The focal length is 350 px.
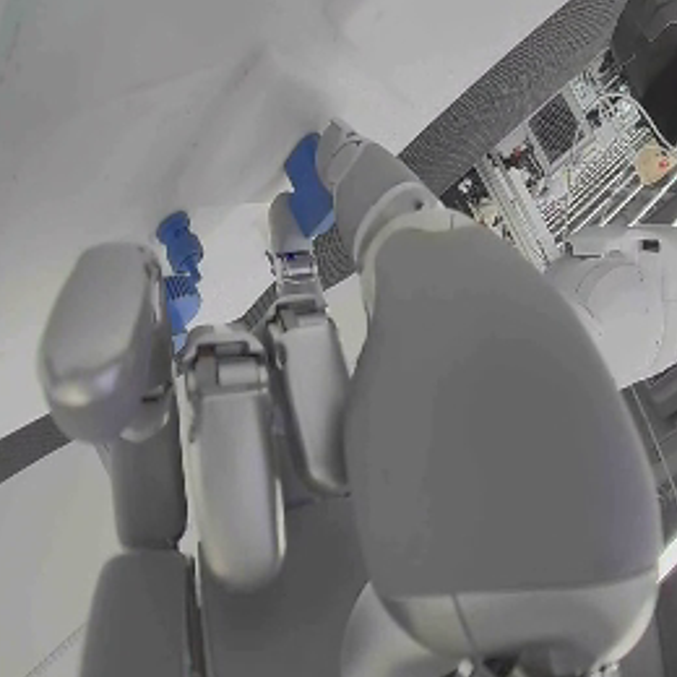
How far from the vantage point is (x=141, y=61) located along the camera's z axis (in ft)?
0.210

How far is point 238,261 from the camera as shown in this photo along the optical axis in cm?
21.9

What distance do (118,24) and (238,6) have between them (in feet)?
0.094

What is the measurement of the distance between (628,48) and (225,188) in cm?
232.9

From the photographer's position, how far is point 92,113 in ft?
0.216

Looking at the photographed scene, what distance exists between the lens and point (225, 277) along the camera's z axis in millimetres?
228

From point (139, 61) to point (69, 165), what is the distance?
2.9cm

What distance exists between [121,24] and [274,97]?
6.0cm

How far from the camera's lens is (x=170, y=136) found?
0.092 metres

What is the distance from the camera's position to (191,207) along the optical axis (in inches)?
5.21

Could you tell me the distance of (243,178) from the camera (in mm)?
140

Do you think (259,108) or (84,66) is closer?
(84,66)

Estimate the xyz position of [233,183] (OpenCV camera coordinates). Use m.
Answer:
(-0.045, -0.050, 0.137)

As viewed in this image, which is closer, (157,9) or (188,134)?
(157,9)

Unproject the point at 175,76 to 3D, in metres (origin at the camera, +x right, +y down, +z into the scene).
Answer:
(-0.043, -0.052, 0.075)

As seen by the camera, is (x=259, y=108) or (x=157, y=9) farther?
(x=259, y=108)

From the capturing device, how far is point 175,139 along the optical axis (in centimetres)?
9.4

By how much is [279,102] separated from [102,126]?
60mm

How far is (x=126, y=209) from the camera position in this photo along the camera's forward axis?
10.5 cm

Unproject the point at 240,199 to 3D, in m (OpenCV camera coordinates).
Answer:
(-0.045, -0.050, 0.153)
